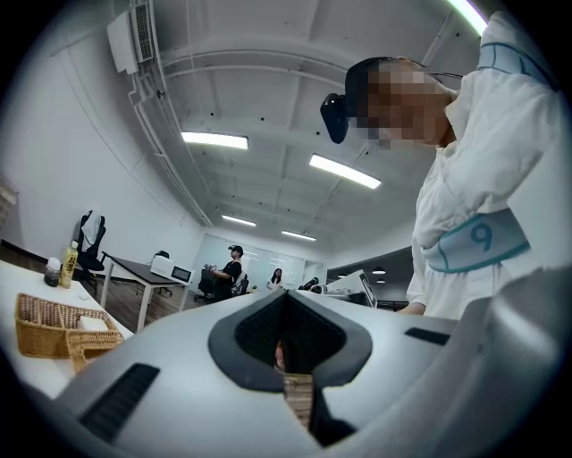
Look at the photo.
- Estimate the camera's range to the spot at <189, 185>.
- The camera is 3.44 m from the spot at <189, 185>.
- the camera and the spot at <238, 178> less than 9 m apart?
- yes
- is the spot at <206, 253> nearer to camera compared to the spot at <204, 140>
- no
